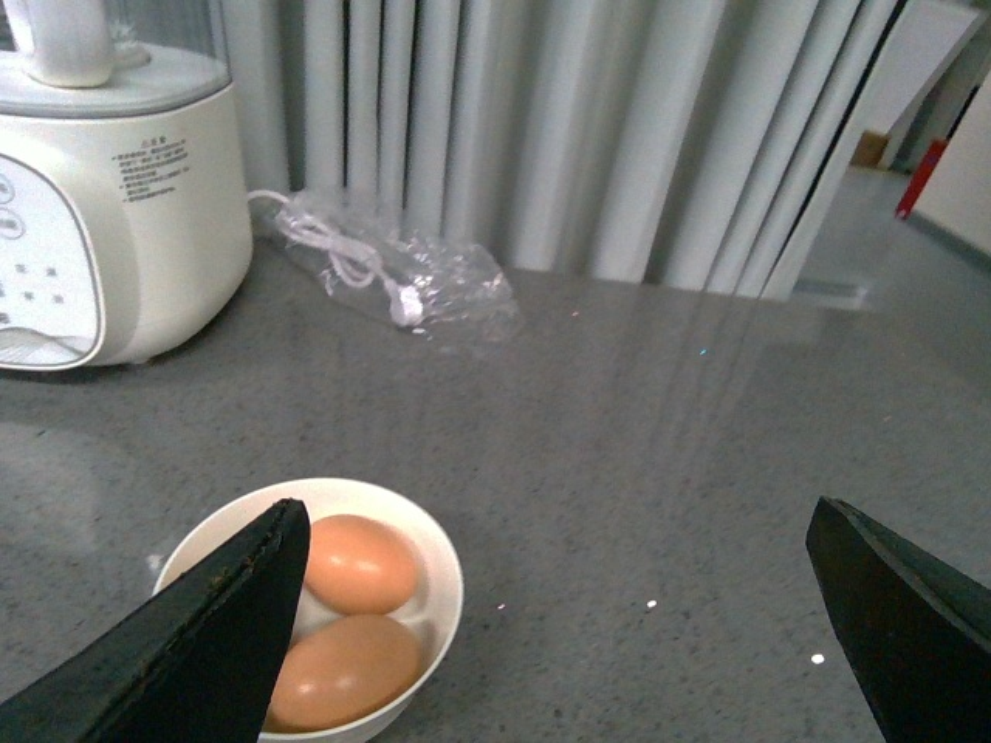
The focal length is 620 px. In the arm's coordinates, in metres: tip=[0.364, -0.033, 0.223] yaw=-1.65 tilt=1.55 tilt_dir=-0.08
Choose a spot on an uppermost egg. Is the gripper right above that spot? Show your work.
Uppermost egg: at (363, 571)
Going straight down, the gripper lands: below the picture
Error right in the picture ≈ -0.052 m
Error up in the picture ≈ 0.111 m
Picture right, in the arm's axes = (cos(yaw), sin(yaw)) = (cos(-1.65), sin(-1.65)) = (-0.079, -0.997)
Picture up, in the arm's axes = (-sin(yaw), cos(yaw)) = (0.997, -0.079)
Move = error right × picture right + error up × picture up = -0.052 × (-0.079, -0.997) + 0.111 × (0.997, -0.079) = (0.115, 0.043) m
Target = tip + move = (0.364, -0.033) + (0.115, 0.043) = (0.479, 0.010) m
Distance to move = √(0.115² + 0.043²) = 0.123 m
Lined up (within 0.02 m)? 0.123 ≥ 0.02, so no
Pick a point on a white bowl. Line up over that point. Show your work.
White bowl: at (431, 612)
Going straight down, the gripper lands: below the picture
Error right in the picture ≈ -0.021 m
Error up in the picture ≈ 0.103 m
Picture right, in the arm's axes = (cos(yaw), sin(yaw)) = (cos(-1.65), sin(-1.65)) = (-0.079, -0.997)
Picture up, in the arm's axes = (-sin(yaw), cos(yaw)) = (0.997, -0.079)
Move = error right × picture right + error up × picture up = -0.021 × (-0.079, -0.997) + 0.103 × (0.997, -0.079) = (0.104, 0.013) m
Target = tip + move = (0.364, -0.033) + (0.104, 0.013) = (0.468, -0.020) m
Distance to move = √(0.104² + 0.013²) = 0.105 m
Lined up before moving (within 0.02 m)? 0.105 ≥ 0.02, so no
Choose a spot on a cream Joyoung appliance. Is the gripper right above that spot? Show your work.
Cream Joyoung appliance: at (126, 223)
Going straight down, the gripper lands: below the picture
Error right in the picture ≈ -0.214 m
Error up in the picture ≈ 0.267 m
Picture right, in the arm's axes = (cos(yaw), sin(yaw)) = (cos(-1.65), sin(-1.65)) = (-0.079, -0.997)
Picture up, in the arm's axes = (-sin(yaw), cos(yaw)) = (0.997, -0.079)
Move = error right × picture right + error up × picture up = -0.214 × (-0.079, -0.997) + 0.267 × (0.997, -0.079) = (0.283, 0.192) m
Target = tip + move = (0.364, -0.033) + (0.283, 0.192) = (0.647, 0.159) m
Distance to move = √(0.283² + 0.192²) = 0.342 m
Lined up (within 0.02 m)? 0.342 ≥ 0.02, so no
